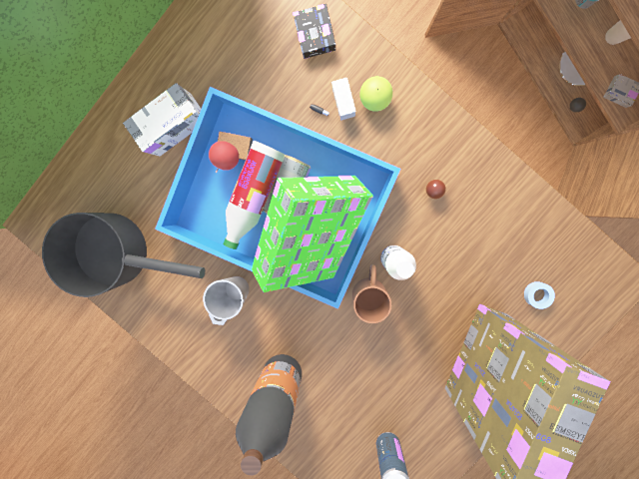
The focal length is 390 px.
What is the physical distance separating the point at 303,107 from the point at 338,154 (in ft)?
0.407

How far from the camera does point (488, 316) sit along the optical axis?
775 millimetres

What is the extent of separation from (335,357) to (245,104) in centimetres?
56.4

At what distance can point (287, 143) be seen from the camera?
825 mm

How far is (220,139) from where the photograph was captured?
811mm

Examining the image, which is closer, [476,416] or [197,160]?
[476,416]

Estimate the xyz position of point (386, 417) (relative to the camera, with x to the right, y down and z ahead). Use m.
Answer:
(0.150, 0.397, 0.869)

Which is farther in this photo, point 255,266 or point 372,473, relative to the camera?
point 372,473

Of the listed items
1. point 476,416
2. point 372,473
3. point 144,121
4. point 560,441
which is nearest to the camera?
point 560,441

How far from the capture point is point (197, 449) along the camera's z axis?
5.946ft

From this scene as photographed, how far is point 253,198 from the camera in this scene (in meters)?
0.732

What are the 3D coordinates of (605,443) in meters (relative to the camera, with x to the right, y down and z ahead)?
(1.253, 0.894, 1.707)

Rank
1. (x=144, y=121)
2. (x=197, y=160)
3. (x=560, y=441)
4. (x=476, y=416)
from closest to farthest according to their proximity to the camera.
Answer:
(x=560, y=441)
(x=476, y=416)
(x=144, y=121)
(x=197, y=160)

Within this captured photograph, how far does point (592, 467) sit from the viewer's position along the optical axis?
172.0 cm

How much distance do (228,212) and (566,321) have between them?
2.432 feet

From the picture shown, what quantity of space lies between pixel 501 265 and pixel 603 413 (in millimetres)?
1405

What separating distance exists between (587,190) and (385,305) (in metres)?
1.087

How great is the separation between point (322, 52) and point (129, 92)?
422 millimetres

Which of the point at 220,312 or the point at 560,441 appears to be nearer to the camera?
the point at 560,441

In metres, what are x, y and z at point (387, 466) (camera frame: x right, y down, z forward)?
(0.133, 0.443, 0.759)

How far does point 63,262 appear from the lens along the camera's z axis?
829mm

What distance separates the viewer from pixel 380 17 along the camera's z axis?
5.254 feet

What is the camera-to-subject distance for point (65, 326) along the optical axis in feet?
5.885
